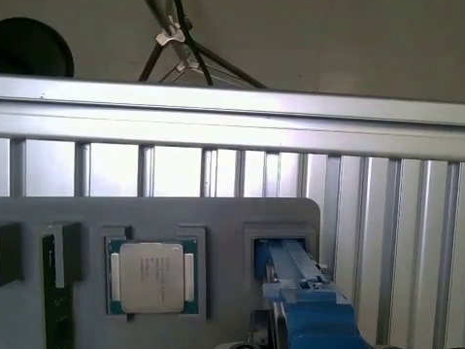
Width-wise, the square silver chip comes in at 1.5 inches.
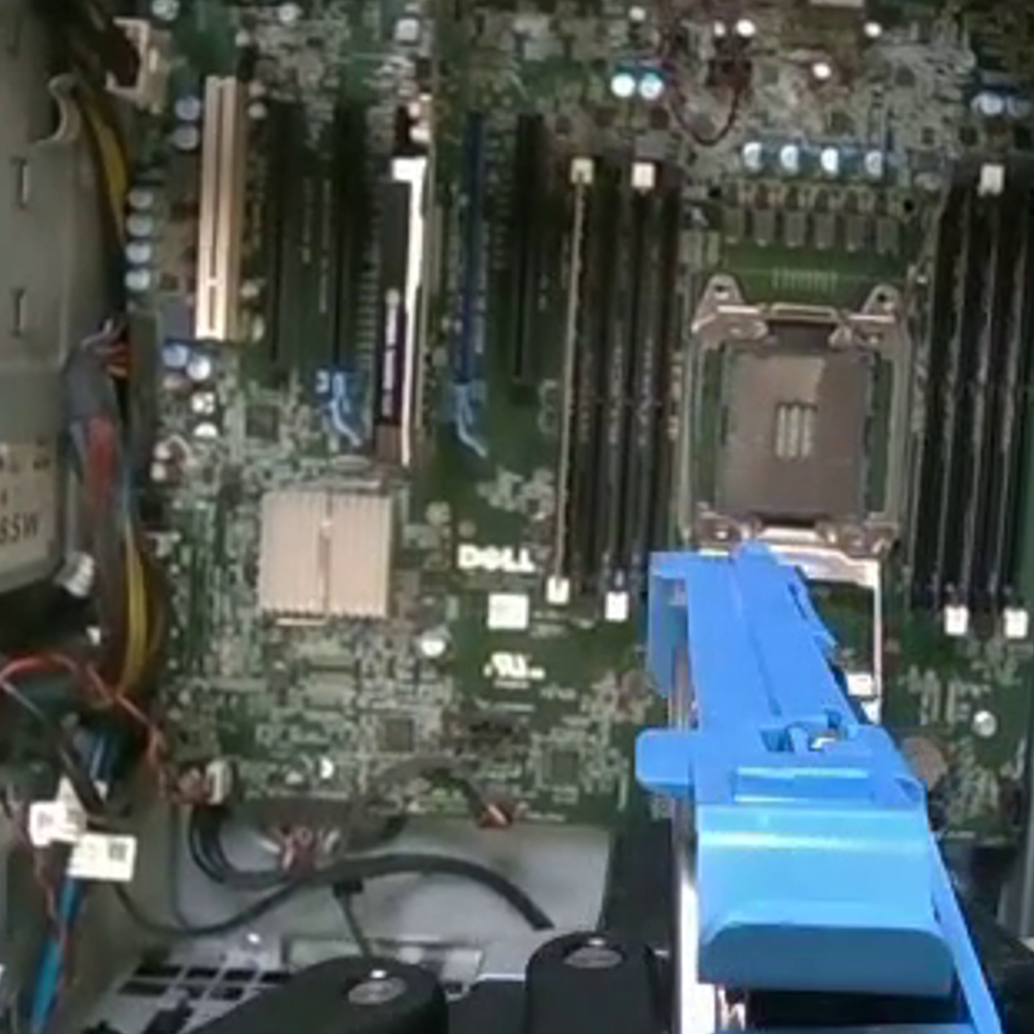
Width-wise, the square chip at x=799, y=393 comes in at 1.9 inches.
